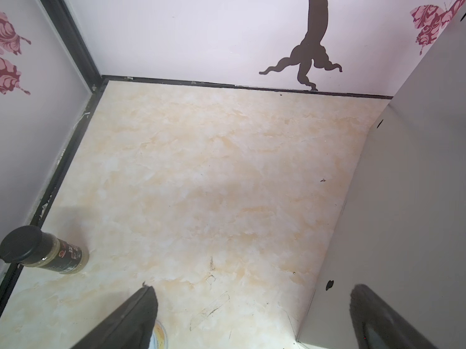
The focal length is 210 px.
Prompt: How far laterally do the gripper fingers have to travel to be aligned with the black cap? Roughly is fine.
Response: 261 mm to the left

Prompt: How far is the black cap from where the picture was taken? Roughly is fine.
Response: approx. 247 mm

